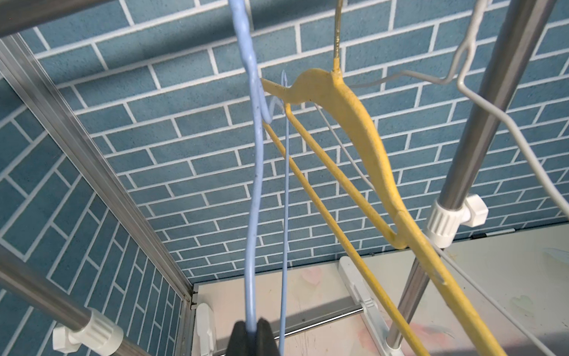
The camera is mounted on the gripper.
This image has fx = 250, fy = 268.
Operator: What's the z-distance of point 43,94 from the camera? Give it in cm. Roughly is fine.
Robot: ~32 cm
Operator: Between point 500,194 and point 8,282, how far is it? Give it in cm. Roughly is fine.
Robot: ~80 cm
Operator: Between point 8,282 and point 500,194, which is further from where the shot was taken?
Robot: Point 500,194
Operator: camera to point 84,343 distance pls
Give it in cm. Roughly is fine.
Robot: ~22 cm
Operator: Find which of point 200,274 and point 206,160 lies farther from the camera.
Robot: Point 200,274
